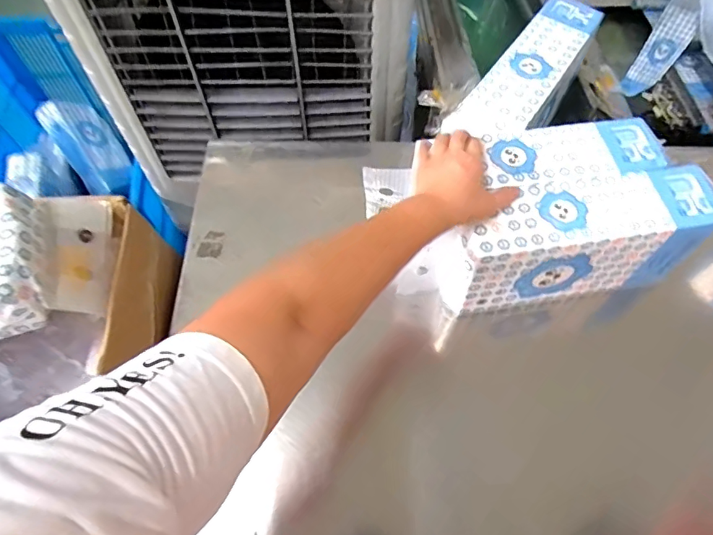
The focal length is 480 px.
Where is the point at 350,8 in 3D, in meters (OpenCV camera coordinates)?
(-0.008, -0.450, 0.855)

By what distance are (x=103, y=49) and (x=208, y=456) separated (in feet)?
2.85

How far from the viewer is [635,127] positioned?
0.62 meters

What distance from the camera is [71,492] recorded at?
0.19 metres

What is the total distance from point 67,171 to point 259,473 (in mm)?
1547

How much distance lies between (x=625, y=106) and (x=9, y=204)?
1.94 meters

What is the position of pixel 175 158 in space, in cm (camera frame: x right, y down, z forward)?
(-40.1, -24.1, 111.5)

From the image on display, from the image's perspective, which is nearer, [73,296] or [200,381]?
[200,381]

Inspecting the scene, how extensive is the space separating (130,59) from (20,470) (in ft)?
2.93

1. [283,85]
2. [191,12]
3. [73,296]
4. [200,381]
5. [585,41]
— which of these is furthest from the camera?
[283,85]

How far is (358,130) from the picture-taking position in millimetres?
1029

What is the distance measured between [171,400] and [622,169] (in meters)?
0.57

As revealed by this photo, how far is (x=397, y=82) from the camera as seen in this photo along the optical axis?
3.101 feet

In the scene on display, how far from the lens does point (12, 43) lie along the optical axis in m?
1.56

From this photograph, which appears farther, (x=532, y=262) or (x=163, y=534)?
(x=532, y=262)

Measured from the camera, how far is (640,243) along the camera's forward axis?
557 mm

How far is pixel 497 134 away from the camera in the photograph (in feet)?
2.03

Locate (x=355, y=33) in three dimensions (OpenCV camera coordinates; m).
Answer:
(0.001, -0.422, 0.884)

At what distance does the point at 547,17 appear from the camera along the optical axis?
0.74 meters

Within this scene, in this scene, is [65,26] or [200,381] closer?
[200,381]

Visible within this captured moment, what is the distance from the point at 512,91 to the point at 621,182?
0.19 metres

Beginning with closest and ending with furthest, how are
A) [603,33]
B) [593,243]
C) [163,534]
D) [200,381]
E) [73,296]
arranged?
[163,534], [200,381], [593,243], [73,296], [603,33]

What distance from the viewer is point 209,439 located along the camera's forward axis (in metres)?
0.25
